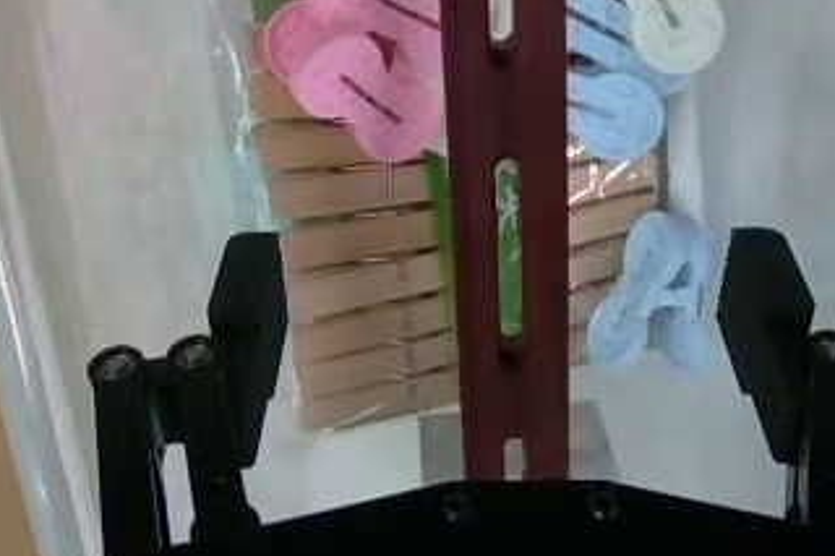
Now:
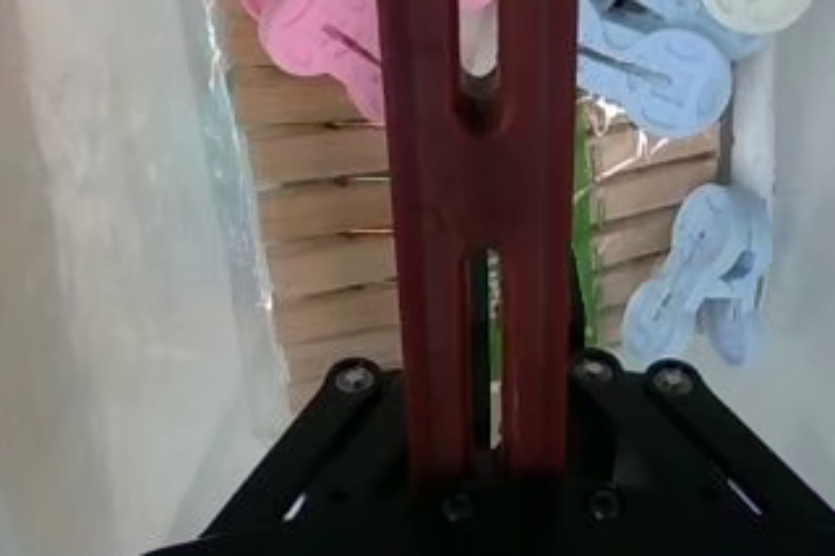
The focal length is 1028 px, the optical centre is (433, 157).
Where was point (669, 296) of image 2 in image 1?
[625, 307]
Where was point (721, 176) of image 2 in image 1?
[661, 205]
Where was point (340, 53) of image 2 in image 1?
[352, 100]
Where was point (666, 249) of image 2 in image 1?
[619, 271]
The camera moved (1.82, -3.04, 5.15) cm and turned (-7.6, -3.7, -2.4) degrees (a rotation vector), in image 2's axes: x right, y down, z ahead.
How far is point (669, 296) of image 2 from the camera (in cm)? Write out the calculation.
Same point in image 1: (625, 307)
Lens distortion: small
With the camera's turn undone = (625, 307) rotated by (7.6, 3.7, 2.4) degrees = (689, 180)
Disparity in y = 180 - 296 = -116 px
Pixels from centre = 180 - 157 = 23 px
Depth = (focal length · move down - pixels from centre · move ahead) / disparity = (1028 · (-3.04) - 23 · 5.15) / (-116) = (-3125.12 - 118.45) / (-116) = -3243.57 / (-116) = 28.0 cm
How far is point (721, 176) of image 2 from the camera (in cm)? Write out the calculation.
Same point in image 1: (661, 205)
Lens distortion: small
With the camera's turn undone = (661, 205) rotated by (7.6, 3.7, 2.4) degrees = (733, 79)
Disparity in y = 79 - 176 = -97 px
Pixels from centre = 79 - 157 = -78 px
Depth = (focal length · move down - pixels from centre · move ahead) / disparity = (1028 · (-3.04) - (-78) · 5.15) / (-97) = (-3125.12 - (-401.7)) / (-97) = -2723.42 / (-97) = 28.1 cm
